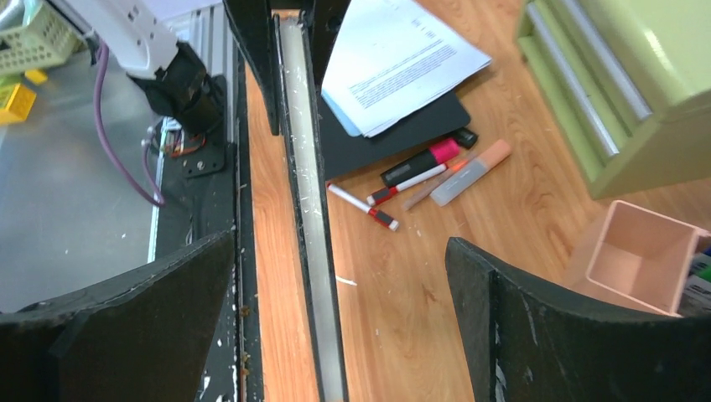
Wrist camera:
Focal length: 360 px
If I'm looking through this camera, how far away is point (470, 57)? It's roughly 51.4 centimeters from the lens.
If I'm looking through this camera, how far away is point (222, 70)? It's roughly 64.2 centimeters from the lens.
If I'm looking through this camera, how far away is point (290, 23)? It's roughly 17.9 centimeters from the lens.
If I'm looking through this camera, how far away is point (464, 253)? It's roughly 12.3 centimeters from the lens.
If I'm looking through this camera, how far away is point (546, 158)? It's roughly 45.0 centimeters from the lens.
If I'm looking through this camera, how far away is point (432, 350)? It's roughly 38.3 centimeters from the lens.
